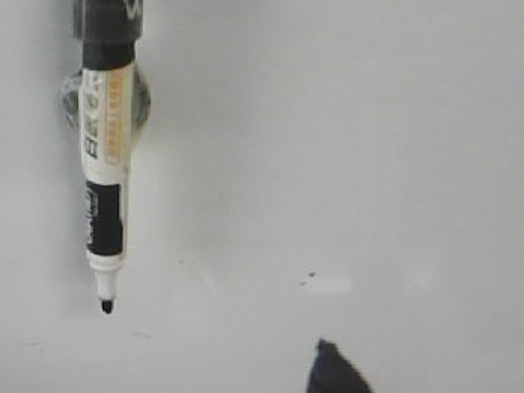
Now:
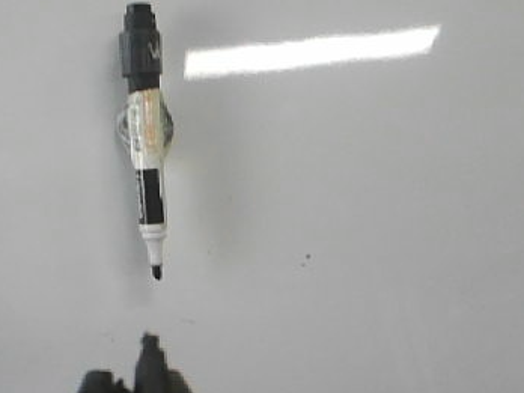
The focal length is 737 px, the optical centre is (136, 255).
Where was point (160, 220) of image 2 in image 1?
[116, 250]
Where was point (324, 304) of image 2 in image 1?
[319, 329]
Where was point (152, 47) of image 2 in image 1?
[129, 0]
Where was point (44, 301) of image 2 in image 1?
out of view
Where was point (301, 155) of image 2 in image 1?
[331, 152]
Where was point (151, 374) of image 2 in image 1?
on the gripper
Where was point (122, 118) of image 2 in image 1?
[71, 90]
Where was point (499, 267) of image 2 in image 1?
out of view
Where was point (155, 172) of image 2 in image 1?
[116, 188]
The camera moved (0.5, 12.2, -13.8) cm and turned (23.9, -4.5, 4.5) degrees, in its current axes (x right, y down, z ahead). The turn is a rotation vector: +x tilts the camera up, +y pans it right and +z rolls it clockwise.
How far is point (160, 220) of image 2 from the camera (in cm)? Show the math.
In image 1: (116, 250)
Lens distortion: small
Without the rotation = (116, 250) rotated by (-23.9, 4.5, -4.5) degrees = (188, 575)
Disparity in y = 575 - 220 = 355 px
Pixels from centre = 575 - 255 = 320 px
Depth = (focal length * move down - pixels from centre * move ahead) / disparity = (737 * 12.2 - 320 * (-13.8)) / 355 = (8991.4 - (-4416)) / 355 = 13407.4 / 355 = 37.8 cm
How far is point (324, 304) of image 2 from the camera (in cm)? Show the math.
In image 1: (319, 329)
Lens distortion: small
Without the rotation = (319, 329) rotated by (-23.9, 4.5, -4.5) degrees = (433, 660)
Disparity in y = 660 - 304 = 356 px
Pixels from centre = 660 - 255 = 405 px
Depth = (focal length * move down - pixels from centre * move ahead) / disparity = (737 * 12.2 - 405 * (-13.8)) / 356 = (8991.4 - (-5589)) / 356 = 14580.4 / 356 = 41.0 cm
